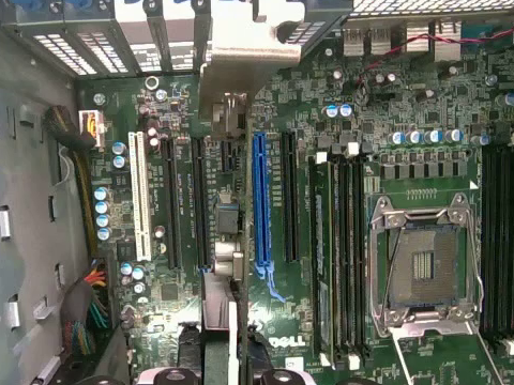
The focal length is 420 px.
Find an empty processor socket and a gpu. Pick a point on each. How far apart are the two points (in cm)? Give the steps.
Empty processor socket: pixel (425, 263), depth: about 30.7 cm
Gpu: pixel (230, 343), depth: about 12.8 cm
Gap in the image plane: about 15.6 cm
Depth gap = 30.7 - 12.8 = 17.9 cm
Total distance = sqrt(gap in the image plane^2 + depth gap^2) = sqrt(15.6^2 + 17.9^2) = 23.7 cm
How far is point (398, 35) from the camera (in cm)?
26.4
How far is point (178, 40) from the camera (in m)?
0.221
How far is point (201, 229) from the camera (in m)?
0.297
